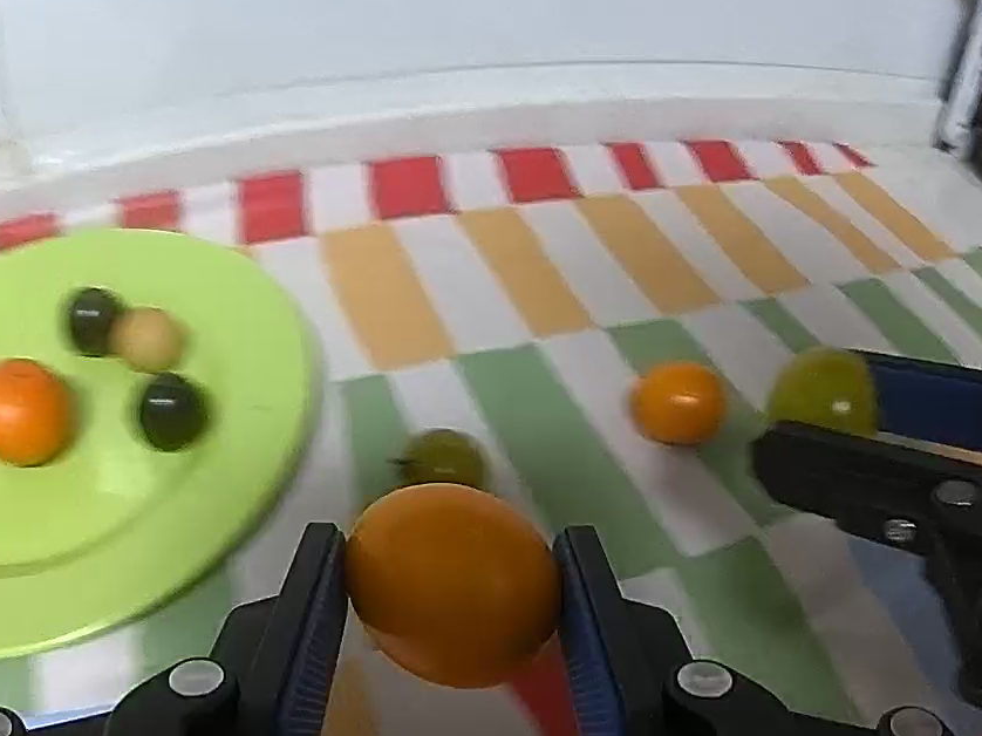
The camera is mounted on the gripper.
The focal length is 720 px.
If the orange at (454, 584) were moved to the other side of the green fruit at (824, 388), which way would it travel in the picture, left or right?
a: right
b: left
a
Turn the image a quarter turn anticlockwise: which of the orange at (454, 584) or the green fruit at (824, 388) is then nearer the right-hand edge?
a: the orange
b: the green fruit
a
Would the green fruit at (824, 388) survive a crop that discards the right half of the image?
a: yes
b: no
b
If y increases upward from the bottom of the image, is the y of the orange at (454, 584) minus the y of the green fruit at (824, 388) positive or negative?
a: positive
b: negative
b
